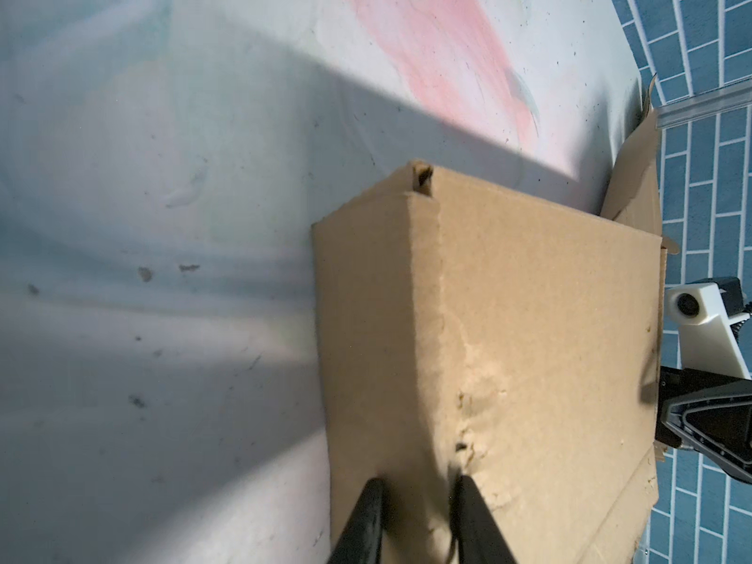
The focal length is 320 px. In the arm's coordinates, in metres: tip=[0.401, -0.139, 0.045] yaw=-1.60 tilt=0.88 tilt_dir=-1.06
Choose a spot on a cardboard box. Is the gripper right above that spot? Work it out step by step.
Cardboard box: at (489, 296)
Where the gripper would land: (338, 446)
Error right in the picture ≈ 0.021 m
Error up in the picture ≈ 0.054 m
Picture right, in the arm's axes = (cos(yaw), sin(yaw)) = (cos(-1.60), sin(-1.60)) = (-0.029, -1.000)
Picture up, in the arm's axes = (-sin(yaw), cos(yaw)) = (1.000, -0.029)
Move = error right * picture right + error up * picture up = 0.021 * (-0.029, -1.000) + 0.054 * (1.000, -0.029) = (0.053, -0.023) m
Target = tip + move = (0.401, -0.139) + (0.053, -0.023) = (0.454, -0.162) m
Distance to move = sqrt(0.053^2 + (-0.023)^2) = 0.058 m
Lined up (within 0.02 m)? 0.058 >= 0.02, so no
